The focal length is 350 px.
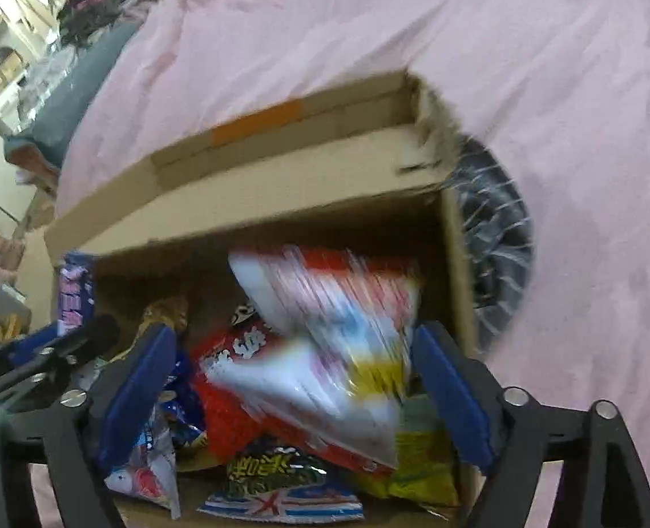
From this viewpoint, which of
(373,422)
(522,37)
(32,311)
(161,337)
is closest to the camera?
(161,337)

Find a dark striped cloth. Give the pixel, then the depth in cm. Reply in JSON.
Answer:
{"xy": [496, 228], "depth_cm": 22.1}

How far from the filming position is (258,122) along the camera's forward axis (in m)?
0.312

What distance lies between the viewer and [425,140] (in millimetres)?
182

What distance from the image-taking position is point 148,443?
0.181 meters

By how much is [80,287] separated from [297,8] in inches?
28.53

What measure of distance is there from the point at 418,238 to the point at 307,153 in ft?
0.411

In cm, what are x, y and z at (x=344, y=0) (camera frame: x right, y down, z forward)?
(5.3, -52.9, 56.8)

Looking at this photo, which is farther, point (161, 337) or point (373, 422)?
point (373, 422)

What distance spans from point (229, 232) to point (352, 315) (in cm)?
7.4

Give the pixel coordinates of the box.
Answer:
[308,171]

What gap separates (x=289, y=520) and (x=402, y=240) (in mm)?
190

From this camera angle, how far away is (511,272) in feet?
0.698

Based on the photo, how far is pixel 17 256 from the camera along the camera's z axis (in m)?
1.594

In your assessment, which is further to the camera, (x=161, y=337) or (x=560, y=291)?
(x=560, y=291)

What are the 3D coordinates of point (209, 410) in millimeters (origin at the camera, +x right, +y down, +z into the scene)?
(-64, 86, 182)

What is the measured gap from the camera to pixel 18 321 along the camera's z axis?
1.072m

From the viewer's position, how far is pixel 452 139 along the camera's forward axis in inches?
5.29

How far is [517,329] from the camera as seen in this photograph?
0.736 feet
